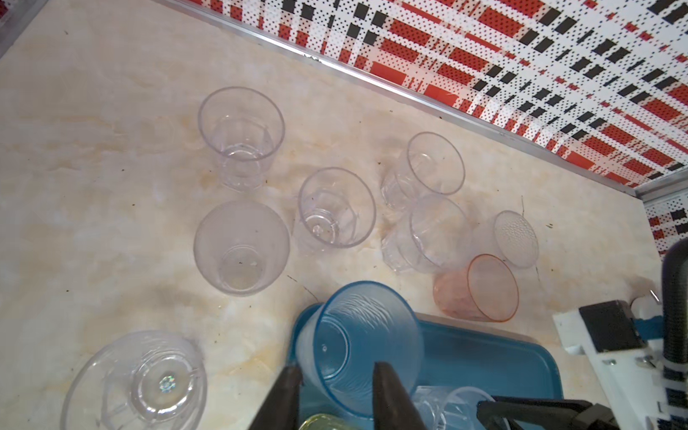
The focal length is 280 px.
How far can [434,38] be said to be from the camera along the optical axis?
48.0cm

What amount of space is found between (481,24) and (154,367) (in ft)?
1.968

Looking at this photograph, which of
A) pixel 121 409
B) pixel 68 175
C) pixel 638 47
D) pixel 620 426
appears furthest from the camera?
pixel 638 47

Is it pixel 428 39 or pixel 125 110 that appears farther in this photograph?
pixel 428 39

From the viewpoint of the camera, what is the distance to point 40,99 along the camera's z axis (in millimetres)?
311

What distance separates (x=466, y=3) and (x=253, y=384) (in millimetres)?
548

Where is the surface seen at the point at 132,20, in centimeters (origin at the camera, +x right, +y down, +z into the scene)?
(-29.1, -25.0, 38.4)

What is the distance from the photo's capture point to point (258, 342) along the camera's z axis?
0.997 ft

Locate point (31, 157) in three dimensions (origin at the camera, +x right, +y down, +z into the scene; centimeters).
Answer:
(-32.9, -5.6, 28.9)

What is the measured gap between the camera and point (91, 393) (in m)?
0.244

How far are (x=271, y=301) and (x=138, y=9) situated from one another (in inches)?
16.60

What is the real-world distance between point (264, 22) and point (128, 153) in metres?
0.305

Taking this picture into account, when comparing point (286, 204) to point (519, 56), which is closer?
point (286, 204)

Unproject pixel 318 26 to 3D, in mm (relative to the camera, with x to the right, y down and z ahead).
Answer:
(-44, -296, 481)

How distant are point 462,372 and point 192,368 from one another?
1.055 feet

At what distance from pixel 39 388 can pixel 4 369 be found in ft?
0.103

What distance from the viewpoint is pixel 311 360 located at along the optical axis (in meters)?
0.194

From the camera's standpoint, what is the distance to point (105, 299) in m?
0.271

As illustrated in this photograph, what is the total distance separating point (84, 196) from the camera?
11.57 inches

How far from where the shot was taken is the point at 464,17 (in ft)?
1.461

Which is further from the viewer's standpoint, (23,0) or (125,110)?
(23,0)

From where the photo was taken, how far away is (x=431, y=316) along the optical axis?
389 mm

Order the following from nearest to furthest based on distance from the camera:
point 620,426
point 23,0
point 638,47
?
point 620,426, point 23,0, point 638,47
